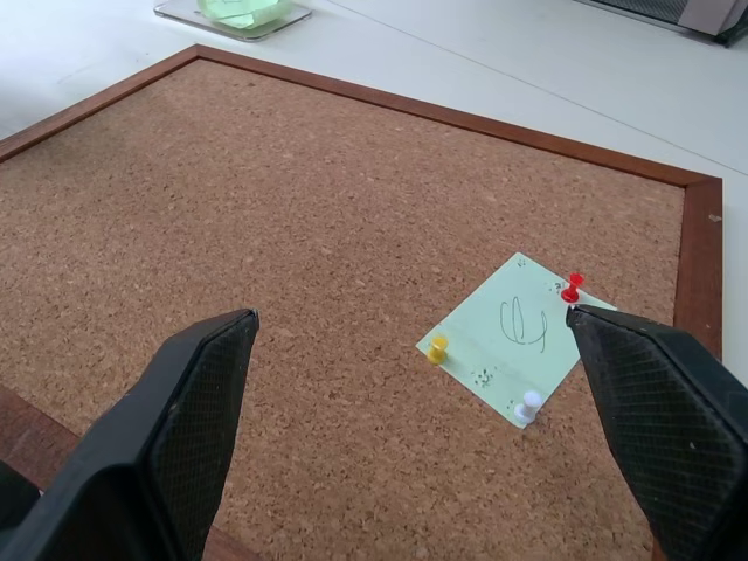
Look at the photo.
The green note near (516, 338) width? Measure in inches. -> I'd put it at 2.0in.
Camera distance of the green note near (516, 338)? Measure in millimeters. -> Roughly 188mm.
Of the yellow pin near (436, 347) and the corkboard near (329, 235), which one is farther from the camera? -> My answer is the corkboard.
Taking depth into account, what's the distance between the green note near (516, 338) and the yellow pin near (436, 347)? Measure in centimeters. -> roughly 3.7cm
